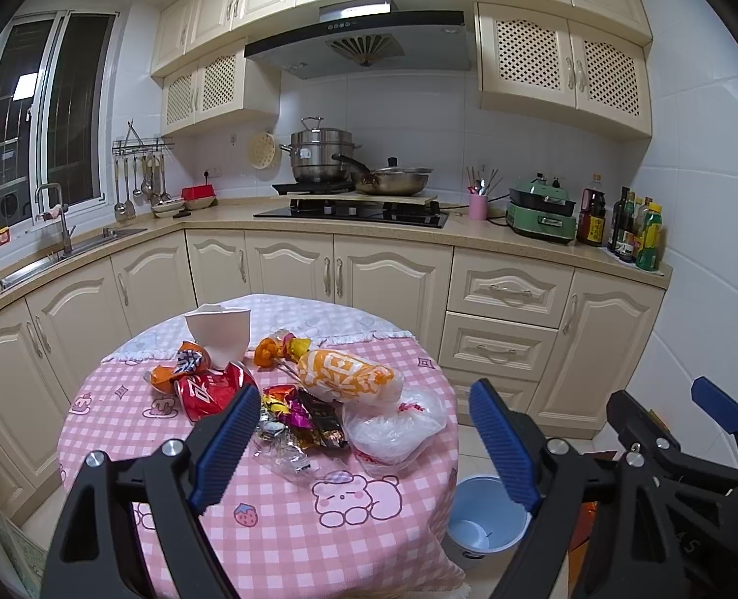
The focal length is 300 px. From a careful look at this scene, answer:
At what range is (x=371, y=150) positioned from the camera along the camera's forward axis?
139.1 centimetres

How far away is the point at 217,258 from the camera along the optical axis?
48.65 inches

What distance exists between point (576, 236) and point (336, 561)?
130.9 cm

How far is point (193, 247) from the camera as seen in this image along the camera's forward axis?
4.158 ft

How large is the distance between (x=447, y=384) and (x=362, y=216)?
2.722 ft

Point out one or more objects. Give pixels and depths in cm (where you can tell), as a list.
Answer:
- clear plastic bag (394, 425)
- orange-and-white bag (347, 376): 28.1 cm
- red wrapper (204, 389): 31.4 cm
- round table (273, 526): 19.6 cm
- white paper cup (219, 331): 38.6 cm

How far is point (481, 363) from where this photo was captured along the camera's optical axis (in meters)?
1.024

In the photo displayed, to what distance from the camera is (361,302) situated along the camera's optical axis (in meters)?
1.087

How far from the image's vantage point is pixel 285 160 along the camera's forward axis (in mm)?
1552

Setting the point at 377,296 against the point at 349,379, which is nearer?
the point at 349,379

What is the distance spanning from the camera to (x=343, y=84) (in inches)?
50.90

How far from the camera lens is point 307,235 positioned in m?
1.052

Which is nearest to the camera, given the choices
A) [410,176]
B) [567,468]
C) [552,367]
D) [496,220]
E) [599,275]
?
[567,468]

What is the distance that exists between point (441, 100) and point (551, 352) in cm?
120.2

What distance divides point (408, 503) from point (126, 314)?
1308 millimetres

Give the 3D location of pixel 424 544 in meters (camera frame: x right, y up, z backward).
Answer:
(0.050, -0.215, -0.199)

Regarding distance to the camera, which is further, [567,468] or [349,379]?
[349,379]

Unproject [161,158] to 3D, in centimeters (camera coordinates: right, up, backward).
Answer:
(-134.1, 92.7, -146.6)
